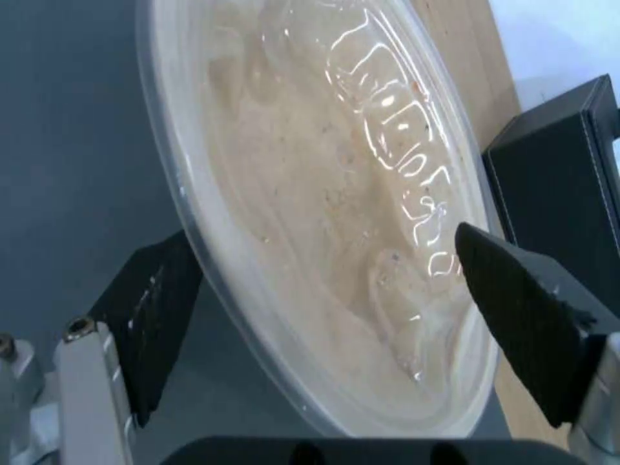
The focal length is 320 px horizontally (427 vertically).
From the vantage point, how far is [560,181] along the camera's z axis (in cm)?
28.7

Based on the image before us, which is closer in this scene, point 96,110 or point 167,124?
point 167,124

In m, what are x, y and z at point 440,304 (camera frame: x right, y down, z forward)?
(0.075, 0.030, 0.177)

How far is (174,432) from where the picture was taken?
5.63 inches

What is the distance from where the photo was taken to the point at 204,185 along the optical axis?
106 mm

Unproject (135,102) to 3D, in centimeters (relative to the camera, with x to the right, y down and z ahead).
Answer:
(-8.4, -4.8, 15.4)

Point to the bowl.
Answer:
(322, 212)

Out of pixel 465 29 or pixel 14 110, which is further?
pixel 465 29

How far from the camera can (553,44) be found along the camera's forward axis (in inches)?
15.28

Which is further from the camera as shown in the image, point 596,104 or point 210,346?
point 596,104

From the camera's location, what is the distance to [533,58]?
40.6 centimetres

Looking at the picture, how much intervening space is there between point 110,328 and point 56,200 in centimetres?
8.3

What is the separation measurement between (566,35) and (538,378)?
43.6 centimetres

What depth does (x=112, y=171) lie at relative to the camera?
14.4cm

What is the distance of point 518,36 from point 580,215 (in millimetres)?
221

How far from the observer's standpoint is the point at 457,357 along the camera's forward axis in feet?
0.550

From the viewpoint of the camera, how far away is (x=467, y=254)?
0.388ft

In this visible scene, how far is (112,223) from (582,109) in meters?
0.358
